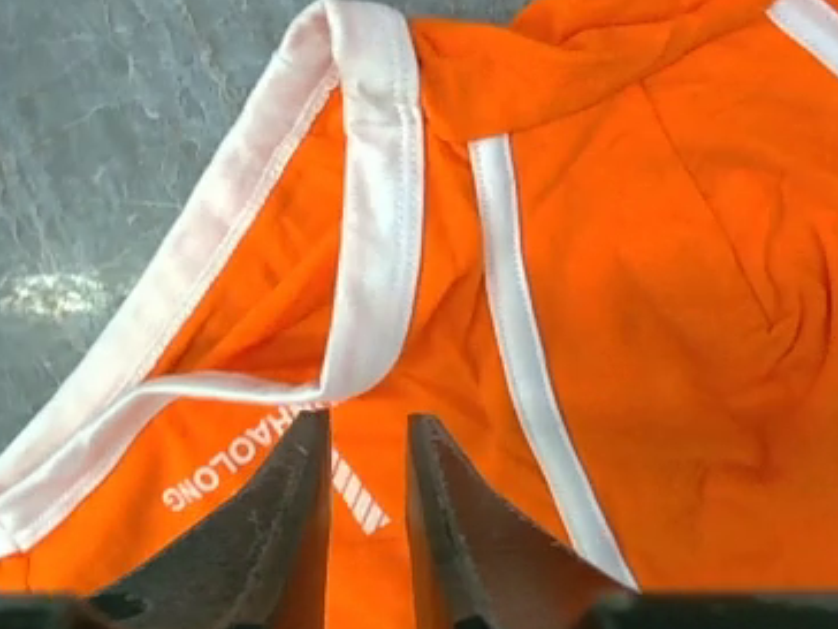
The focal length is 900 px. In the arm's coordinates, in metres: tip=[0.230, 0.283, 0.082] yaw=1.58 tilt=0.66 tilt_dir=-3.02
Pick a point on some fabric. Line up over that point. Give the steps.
Fabric: pixel (730, 245)
Where the gripper would land: (389, 358)
Offset right in the picture ≈ 0.075 m
Offset up in the picture ≈ 0.023 m
Picture right, in the arm's axes = (cos(yaw), sin(yaw)) = (cos(1.58), sin(1.58)) = (-0.009, 1.000)
Picture up, in the arm's axes = (-sin(yaw), cos(yaw)) = (-1.000, -0.009)
Move = offset right × picture right + offset up × picture up = 0.075 × (-0.009, 1.000) + 0.023 × (-1.000, -0.009) = (-0.024, 0.075) m
New position = tip + move = (0.230, 0.283) + (-0.024, 0.075) = (0.206, 0.358) m
Distance to move = √((-0.024)² + 0.075²) = 0.079 m
Lined up to begin with (within 0.02 m)? 0.079 ≥ 0.02, so no
